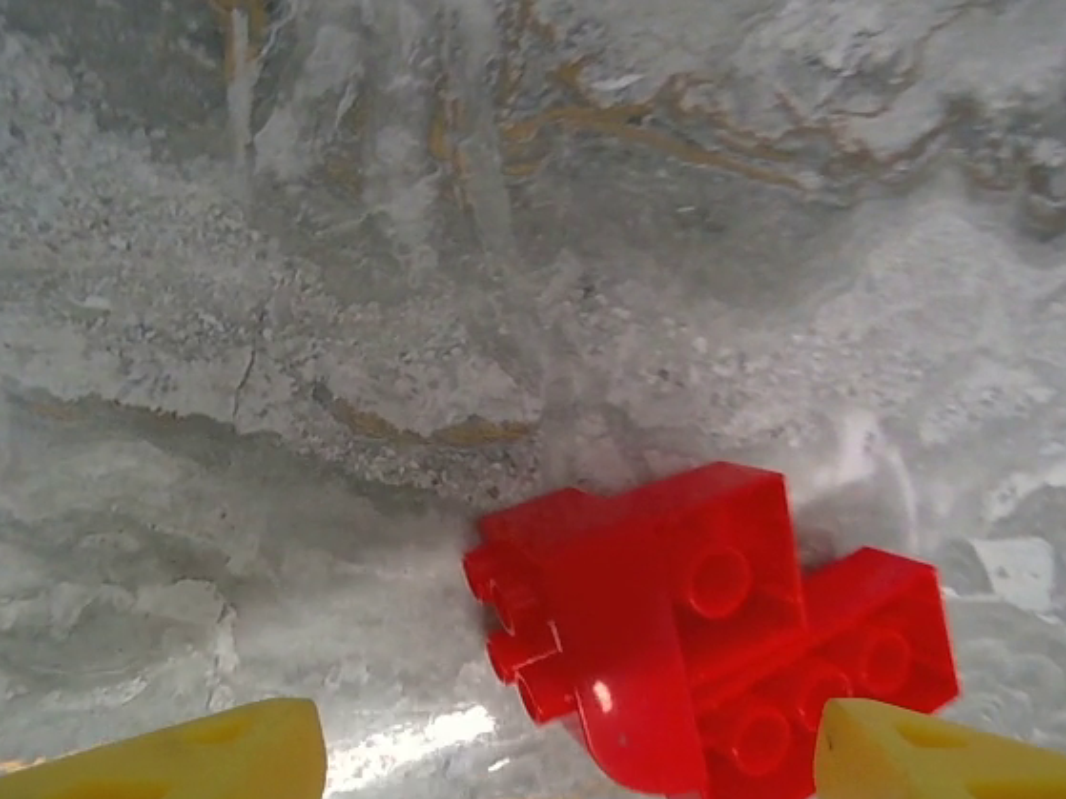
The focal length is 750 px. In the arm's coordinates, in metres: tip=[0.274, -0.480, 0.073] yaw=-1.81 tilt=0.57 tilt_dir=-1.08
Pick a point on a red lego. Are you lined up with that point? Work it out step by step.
Red lego: pixel (666, 628)
Spot straight below the gripper: (456, 633)
Offset right in the image ≈ 0.025 m
Offset up in the image ≈ 0.005 m
Image right, in the arm's axes = (cos(yaw), sin(yaw)) = (cos(-1.81), sin(-1.81)) = (-0.237, -0.972)
Image up, in the arm's axes = (-sin(yaw), cos(yaw)) = (0.972, -0.237)
Move = offset right · image right + offset up · image up = 0.025 · (-0.237, -0.972) + 0.005 · (0.972, -0.237) = (-0.001, -0.025) m
New position = tip + move = (0.274, -0.480) + (-0.001, -0.025) = (0.273, -0.505) m
Distance to move = √((-0.001)² + (-0.025)²) = 0.025 m
Lined up (within 0.02 m)? 0.025 ≥ 0.02, so no
